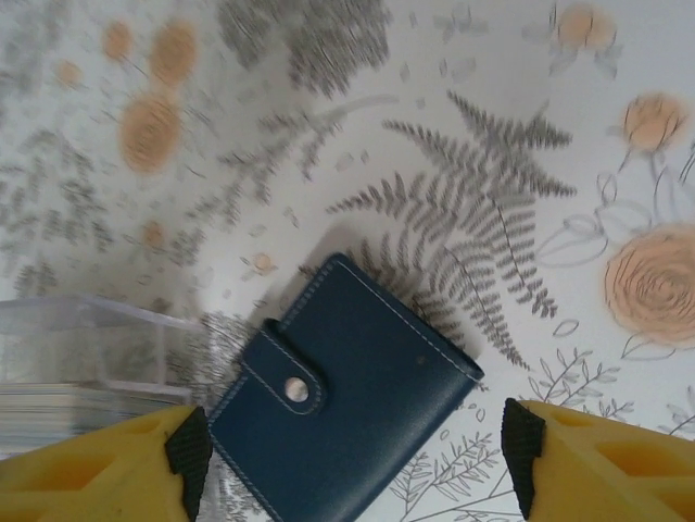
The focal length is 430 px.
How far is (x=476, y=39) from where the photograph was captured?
0.545 feet

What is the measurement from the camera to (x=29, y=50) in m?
0.24

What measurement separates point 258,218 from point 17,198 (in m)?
0.16

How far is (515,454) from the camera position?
87mm

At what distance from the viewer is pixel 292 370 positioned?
0.555 ft

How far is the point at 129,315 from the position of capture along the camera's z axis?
206mm

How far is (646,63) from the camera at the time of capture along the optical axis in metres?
0.15

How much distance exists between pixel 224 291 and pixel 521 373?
13.5 cm

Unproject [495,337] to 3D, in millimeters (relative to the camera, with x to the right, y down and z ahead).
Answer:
(56, 30, 164)

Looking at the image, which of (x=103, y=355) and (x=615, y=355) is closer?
(x=615, y=355)

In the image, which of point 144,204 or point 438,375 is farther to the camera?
point 144,204

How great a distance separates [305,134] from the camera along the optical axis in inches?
7.45

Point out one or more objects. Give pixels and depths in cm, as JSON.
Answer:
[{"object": "card holder", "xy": [348, 392], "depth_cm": 16.6}, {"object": "floral worktop", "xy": [521, 163], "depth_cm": 16.1}]

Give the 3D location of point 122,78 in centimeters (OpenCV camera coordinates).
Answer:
(-12.1, -9.6, 22.2)

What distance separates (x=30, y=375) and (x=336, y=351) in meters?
0.20

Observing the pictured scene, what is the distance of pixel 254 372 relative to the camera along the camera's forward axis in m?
0.18

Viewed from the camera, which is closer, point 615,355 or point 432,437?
point 615,355

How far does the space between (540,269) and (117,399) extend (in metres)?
0.17
